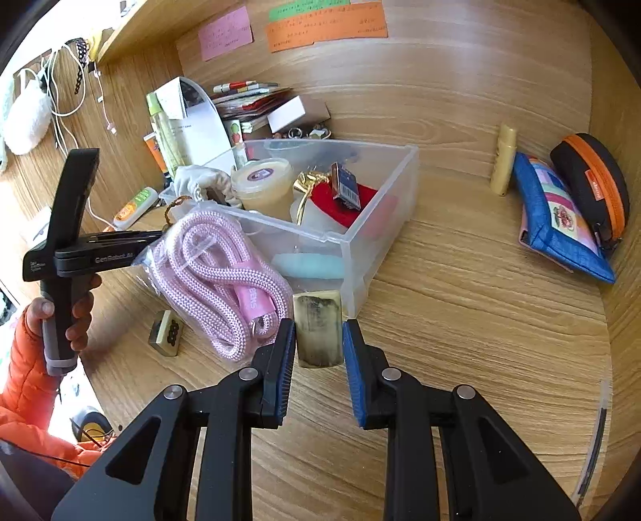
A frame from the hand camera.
The point at (301, 441) is how far from the camera?
A. 0.127 m
B. 0.073 m
Answer:
A
Which sits closer to the camera, the point at (344, 100) or the point at (276, 444), in this frame?
A. the point at (276, 444)
B. the point at (344, 100)
Answer:
A
Using depth, how far is the point at (435, 235) from the point at (301, 441)?
A. 0.103 m
B. 0.224 m
Answer:
B
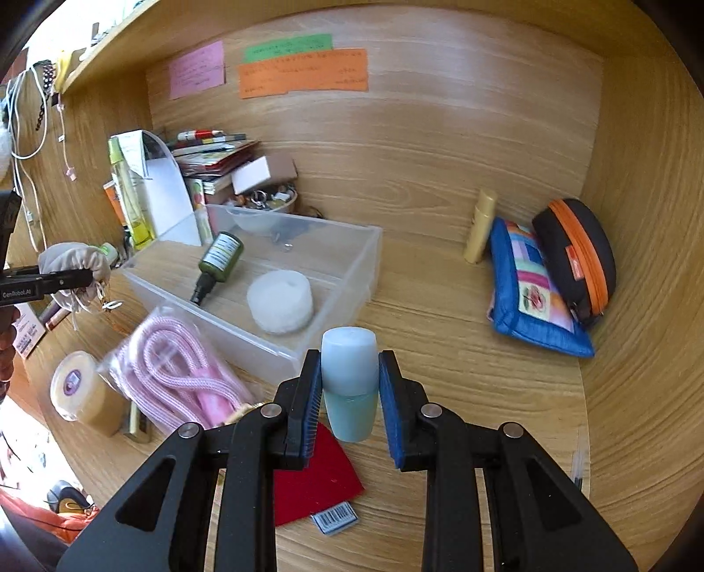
The point at (542, 344) is how far from the camera?
A. 0.204 m
B. 0.143 m
Answer:
A
Which sits closer to the camera, the point at (380, 126) or the point at (139, 262), in this frame?
A. the point at (139, 262)
B. the point at (380, 126)
Answer:
A
Using depth, how far is the point at (380, 126) from the point at (542, 344)?
A. 0.327 m
B. 1.482 m
C. 0.696 m
Answer:
A
